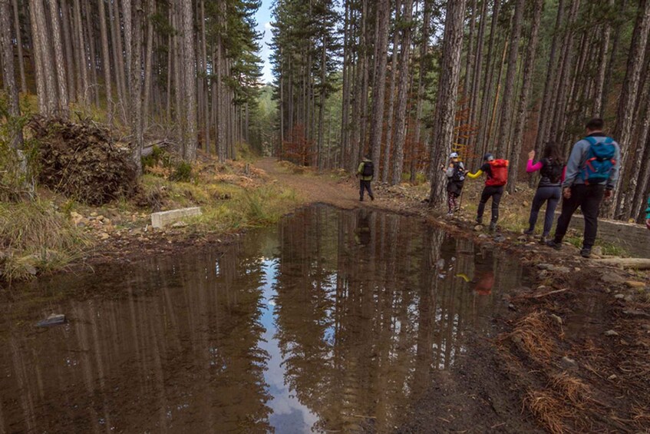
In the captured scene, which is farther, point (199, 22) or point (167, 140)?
point (199, 22)

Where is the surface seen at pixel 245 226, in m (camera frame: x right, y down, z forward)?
(-2.15, 0.25, 8.20)

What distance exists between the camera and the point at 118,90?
1969cm

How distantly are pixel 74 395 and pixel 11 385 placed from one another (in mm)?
540

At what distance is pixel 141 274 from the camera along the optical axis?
15.5 feet

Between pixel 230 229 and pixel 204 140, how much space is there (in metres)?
28.5

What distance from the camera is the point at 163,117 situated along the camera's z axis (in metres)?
10.9

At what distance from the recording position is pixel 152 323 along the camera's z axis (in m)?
3.36

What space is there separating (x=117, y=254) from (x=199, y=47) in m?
24.7

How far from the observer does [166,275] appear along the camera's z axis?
4.75 meters

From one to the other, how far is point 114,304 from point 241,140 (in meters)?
43.7

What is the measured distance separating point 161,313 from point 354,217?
24.2 ft

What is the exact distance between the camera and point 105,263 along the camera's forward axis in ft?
16.6

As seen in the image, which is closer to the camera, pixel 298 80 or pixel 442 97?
pixel 442 97

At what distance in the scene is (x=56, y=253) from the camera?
4.85 meters

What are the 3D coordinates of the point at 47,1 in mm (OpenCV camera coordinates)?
(-21884, -16987, 23812)

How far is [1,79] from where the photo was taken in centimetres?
2630

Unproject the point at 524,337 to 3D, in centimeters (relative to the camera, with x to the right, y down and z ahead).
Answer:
(201, 121, 304)

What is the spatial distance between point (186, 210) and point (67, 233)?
2.66 metres

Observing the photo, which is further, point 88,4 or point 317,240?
point 88,4

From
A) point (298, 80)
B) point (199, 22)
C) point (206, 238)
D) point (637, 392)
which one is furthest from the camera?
point (298, 80)

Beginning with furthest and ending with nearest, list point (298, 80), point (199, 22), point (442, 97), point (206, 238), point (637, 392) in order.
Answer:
point (298, 80) > point (199, 22) > point (442, 97) > point (206, 238) > point (637, 392)

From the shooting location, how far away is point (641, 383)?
2424 millimetres
